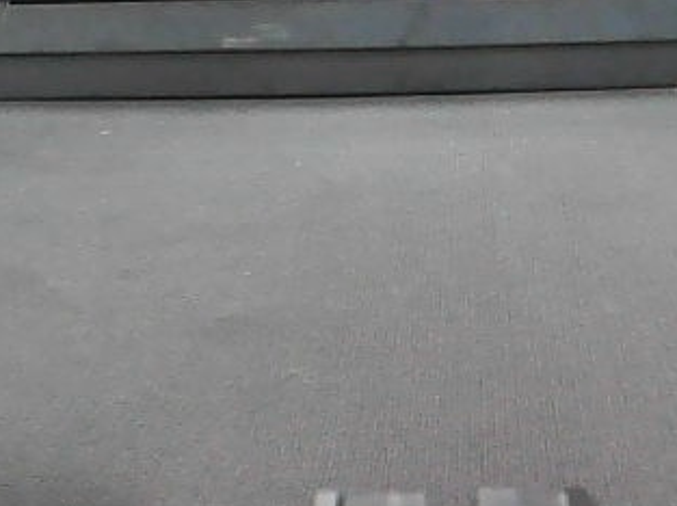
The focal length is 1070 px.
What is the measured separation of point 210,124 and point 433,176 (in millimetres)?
269

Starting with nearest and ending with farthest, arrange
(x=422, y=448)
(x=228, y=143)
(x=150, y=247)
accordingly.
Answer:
(x=422, y=448) < (x=150, y=247) < (x=228, y=143)

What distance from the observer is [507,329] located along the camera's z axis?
1.625ft

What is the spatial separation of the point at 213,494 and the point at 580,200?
13.90 inches

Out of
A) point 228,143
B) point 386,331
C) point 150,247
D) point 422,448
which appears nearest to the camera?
point 422,448

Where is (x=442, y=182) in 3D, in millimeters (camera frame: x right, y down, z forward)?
(70, -47, 715)

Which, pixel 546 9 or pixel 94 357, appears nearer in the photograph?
pixel 94 357

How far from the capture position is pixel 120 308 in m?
0.56

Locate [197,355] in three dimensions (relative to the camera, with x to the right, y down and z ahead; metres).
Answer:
(-0.064, 0.047, 0.495)

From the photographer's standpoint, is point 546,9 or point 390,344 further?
point 546,9

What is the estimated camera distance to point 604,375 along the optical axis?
1.462ft

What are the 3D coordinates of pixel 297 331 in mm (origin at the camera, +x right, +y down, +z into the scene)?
(-19, 38, 510)

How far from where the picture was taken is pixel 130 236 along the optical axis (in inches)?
25.88

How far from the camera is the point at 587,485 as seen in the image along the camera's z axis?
0.37m

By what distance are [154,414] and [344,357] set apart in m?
0.09

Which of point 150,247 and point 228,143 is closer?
point 150,247

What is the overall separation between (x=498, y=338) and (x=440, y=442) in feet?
0.30

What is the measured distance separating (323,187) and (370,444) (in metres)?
0.34

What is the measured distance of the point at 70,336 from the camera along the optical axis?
1.733 ft

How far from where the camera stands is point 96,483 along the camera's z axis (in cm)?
40.4

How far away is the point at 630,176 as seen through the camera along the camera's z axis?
2.291 feet

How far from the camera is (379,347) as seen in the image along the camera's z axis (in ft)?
1.60

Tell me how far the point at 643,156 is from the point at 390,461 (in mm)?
419
